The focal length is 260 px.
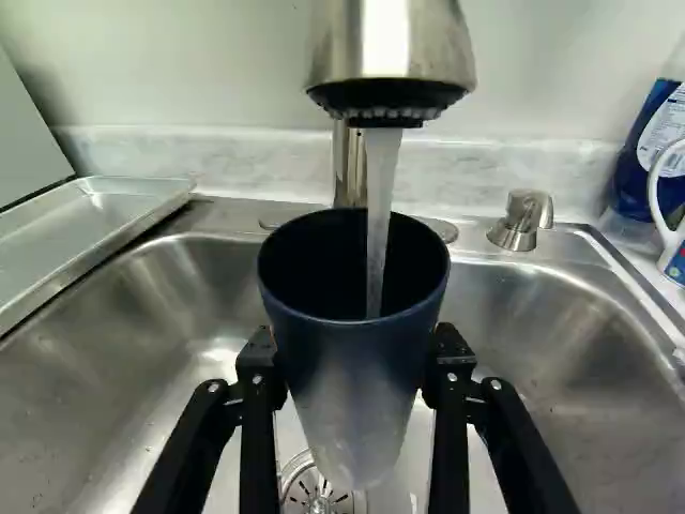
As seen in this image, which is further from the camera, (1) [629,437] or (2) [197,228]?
(2) [197,228]

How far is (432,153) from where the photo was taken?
34.4 centimetres

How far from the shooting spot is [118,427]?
0.987ft

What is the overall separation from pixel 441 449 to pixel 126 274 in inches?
14.78

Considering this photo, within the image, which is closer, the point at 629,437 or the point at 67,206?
the point at 629,437

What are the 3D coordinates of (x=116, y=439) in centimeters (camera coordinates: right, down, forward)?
(-28.1, 20.4, 29.6)

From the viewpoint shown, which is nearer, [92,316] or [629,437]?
[629,437]

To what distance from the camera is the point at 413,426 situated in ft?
1.103

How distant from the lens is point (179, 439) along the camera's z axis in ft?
0.316

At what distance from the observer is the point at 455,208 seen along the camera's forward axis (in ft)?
1.235

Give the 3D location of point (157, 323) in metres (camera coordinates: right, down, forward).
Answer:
(-0.270, 0.077, 0.353)

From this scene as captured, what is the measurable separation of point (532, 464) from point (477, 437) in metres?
0.287

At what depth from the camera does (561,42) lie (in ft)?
0.896

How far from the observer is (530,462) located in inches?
3.41

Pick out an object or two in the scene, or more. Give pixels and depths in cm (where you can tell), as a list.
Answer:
- dark blue cup (354,369)
- shallow metal tray (102,221): 37.5 cm
- soap pump (521,221): 28.1 cm

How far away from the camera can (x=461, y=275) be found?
0.977ft

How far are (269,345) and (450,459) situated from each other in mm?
91

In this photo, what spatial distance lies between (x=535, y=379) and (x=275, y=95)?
51.1 centimetres
